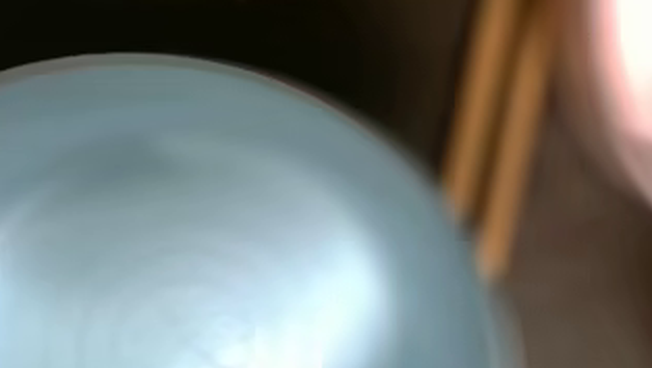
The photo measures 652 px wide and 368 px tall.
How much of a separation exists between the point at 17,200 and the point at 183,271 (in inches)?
1.39

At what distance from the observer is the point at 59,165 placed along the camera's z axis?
15.4 cm

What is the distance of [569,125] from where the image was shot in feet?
0.545

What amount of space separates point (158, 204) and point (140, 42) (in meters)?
0.034

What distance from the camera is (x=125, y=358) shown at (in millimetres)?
155

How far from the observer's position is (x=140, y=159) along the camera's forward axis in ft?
0.511

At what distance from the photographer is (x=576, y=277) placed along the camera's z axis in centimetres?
17.1

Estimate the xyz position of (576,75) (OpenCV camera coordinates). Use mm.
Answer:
(63, -27, 163)

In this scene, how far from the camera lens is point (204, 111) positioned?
0.512ft

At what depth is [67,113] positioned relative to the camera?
0.152m

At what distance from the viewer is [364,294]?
0.163 metres

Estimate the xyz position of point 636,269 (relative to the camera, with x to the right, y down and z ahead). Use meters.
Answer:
(0.085, 0.023, 0.172)

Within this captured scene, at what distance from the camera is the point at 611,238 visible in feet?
0.560

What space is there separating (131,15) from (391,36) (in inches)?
2.17

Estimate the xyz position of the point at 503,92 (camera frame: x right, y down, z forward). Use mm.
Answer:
(44, -23, 162)

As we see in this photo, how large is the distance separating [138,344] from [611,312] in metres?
0.119

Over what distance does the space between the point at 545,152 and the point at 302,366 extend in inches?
3.15
